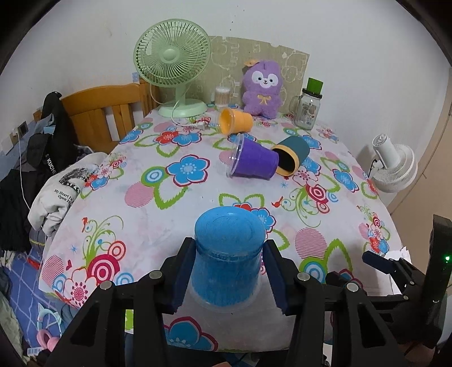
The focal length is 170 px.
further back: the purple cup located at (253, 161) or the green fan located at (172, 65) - the green fan
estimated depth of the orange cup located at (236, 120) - 38.8 cm
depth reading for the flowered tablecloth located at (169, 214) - 25.2 cm
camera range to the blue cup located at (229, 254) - 10.9 cm
